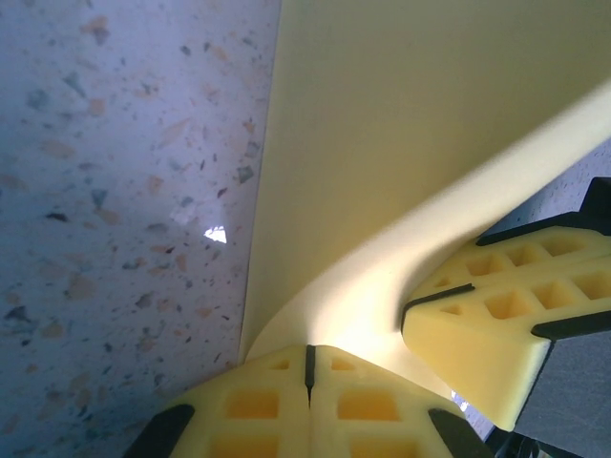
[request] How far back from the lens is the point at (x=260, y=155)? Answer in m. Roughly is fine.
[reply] 0.07 m
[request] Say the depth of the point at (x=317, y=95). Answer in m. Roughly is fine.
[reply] 0.07 m
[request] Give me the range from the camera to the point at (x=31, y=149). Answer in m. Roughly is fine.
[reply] 0.04 m
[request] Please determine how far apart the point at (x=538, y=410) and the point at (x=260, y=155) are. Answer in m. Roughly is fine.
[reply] 0.10 m
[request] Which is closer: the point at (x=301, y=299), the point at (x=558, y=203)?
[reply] The point at (x=301, y=299)
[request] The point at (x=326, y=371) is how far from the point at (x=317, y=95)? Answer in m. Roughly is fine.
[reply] 0.05 m
